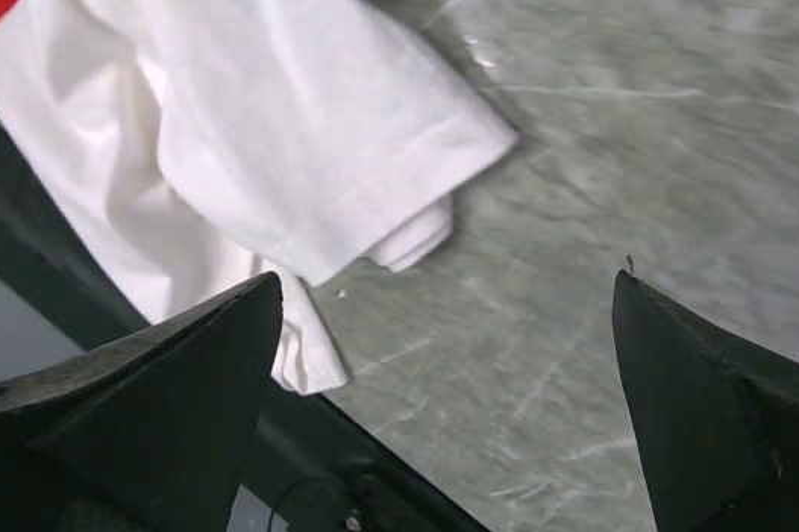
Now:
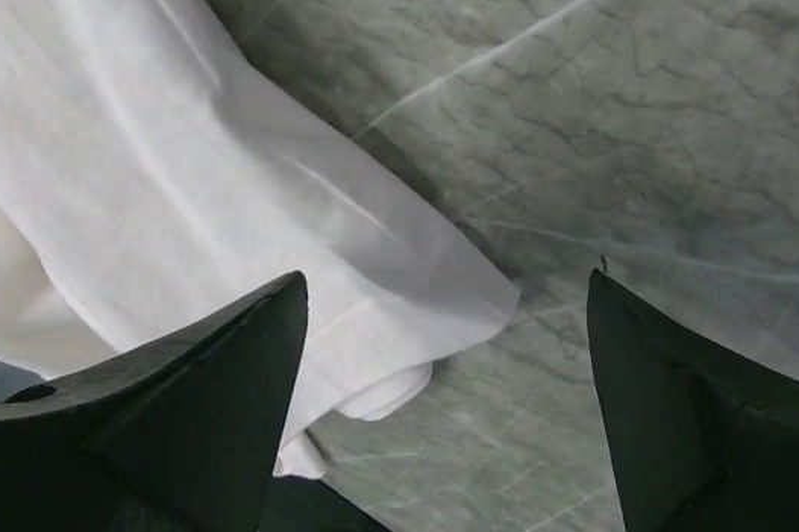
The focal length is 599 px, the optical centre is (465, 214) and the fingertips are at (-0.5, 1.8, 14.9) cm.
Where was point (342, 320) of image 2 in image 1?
[393, 163]
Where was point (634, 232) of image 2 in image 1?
[590, 77]
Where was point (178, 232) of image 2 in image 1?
[289, 92]
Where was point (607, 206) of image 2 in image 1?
[572, 61]
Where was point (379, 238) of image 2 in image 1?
[429, 82]
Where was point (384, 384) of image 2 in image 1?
[418, 218]
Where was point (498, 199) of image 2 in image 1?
[503, 69]
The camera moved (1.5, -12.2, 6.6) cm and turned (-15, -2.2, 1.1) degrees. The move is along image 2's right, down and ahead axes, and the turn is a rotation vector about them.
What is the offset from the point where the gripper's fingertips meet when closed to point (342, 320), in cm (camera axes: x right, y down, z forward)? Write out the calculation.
Match in image 1: (393, 163)
Lens distortion: small
Corrected for the turn = (393, 163) rotated by (15, 2.2, -1.1) degrees = (410, -1)
Parallax in y = -1 - 320 = -321 px
Pixels from centre = -1 - 214 = -215 px
Depth = (focal length * move down - pixels from centre * move ahead) / parallax = (599 * (-12.2) - (-215) * 6.6) / (-321) = (-7307.8 - (-1419)) / (-321) = -5888.8 / (-321) = 18.3 cm
Right of the camera = (x - centre x) * depth / focal length = (342 - 465) * 18.3 / 599 = -3.8 cm
Down from the camera = (y - centre y) * depth / focal length = (320 - 214) * 18.3 / 599 = 3.2 cm
Offset = (right, down, depth) - fingertips = (-3.8, 3.2, 18.3) - (-0.5, 1.8, 14.9) = (-3.3, 1.4, 3.4) cm
Between the fingers? no
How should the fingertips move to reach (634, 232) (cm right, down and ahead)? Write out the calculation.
Match in image 1: (590, 77)
Lens distortion: small
Corrected for the turn = (590, 77) rotated by (15, 2.2, -1.1) degrees = (624, -108)
Parallax in y = -108 - 232 = -340 px
Pixels from centre = -108 - 214 = -322 px
Depth = (focal length * move down - pixels from centre * move ahead) / parallax = (599 * (-12.2) - (-322) * 6.6) / (-340) = (-7307.8 - (-2125.2)) / (-340) = -5182.6 / (-340) = 15.2 cm
Right of the camera = (x - centre x) * depth / focal length = (634 - 465) * 15.2 / 599 = 4.3 cm
Down from the camera = (y - centre y) * depth / focal length = (232 - 214) * 15.2 / 599 = 0.5 cm
Offset = (right, down, depth) - fingertips = (4.3, 0.5, 15.2) - (-0.5, 1.8, 14.9) = (4.8, -1.3, 0.3) cm
Between the fingers? maybe
